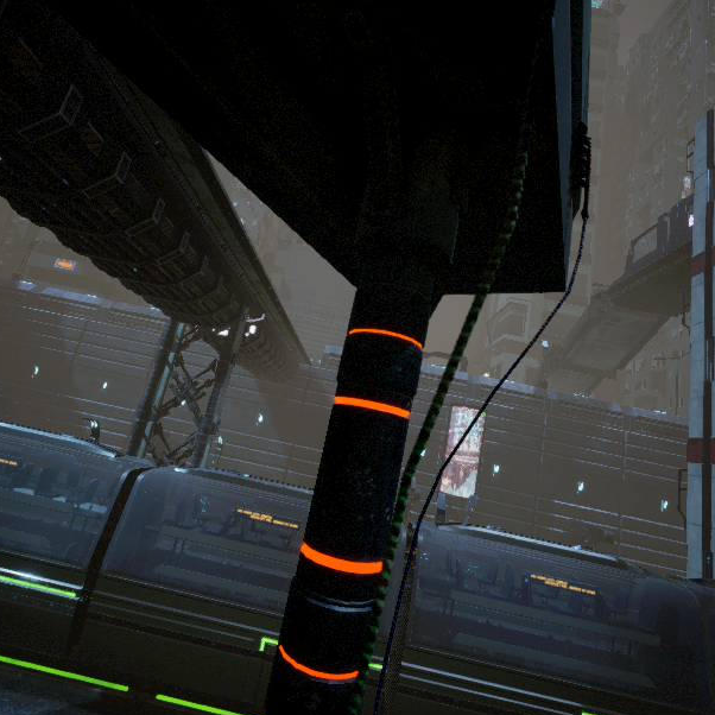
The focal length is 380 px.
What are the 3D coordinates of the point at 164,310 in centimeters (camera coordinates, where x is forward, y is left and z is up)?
(1392, 711, 173)

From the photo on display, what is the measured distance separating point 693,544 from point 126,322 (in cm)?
3709

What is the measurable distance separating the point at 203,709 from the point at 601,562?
12.0 metres

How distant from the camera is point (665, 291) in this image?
80.0 ft

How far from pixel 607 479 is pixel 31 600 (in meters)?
32.4

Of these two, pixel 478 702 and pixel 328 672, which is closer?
pixel 328 672

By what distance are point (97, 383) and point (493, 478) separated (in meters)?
30.5

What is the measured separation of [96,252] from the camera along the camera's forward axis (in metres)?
9.49

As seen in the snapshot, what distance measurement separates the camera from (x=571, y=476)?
27903mm

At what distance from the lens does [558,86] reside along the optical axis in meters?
1.22

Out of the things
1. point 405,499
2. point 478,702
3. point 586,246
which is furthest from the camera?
point 586,246

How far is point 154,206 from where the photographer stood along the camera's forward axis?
8211mm

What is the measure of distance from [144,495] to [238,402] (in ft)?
57.6

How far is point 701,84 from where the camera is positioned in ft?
175

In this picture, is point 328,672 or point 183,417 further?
point 183,417

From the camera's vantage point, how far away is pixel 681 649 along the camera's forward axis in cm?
1075

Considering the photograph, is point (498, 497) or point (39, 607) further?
point (498, 497)

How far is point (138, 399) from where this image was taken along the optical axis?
93.8ft

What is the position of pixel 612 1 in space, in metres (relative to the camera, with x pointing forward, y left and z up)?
(59.59, -39.40, 55.07)

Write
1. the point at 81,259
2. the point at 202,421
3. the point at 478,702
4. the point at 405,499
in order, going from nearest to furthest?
the point at 405,499 < the point at 478,702 < the point at 202,421 < the point at 81,259

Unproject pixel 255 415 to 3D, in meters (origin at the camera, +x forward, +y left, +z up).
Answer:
(28.49, 7.66, -4.33)

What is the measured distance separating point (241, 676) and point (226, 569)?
2838mm

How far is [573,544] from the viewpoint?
26.3 m
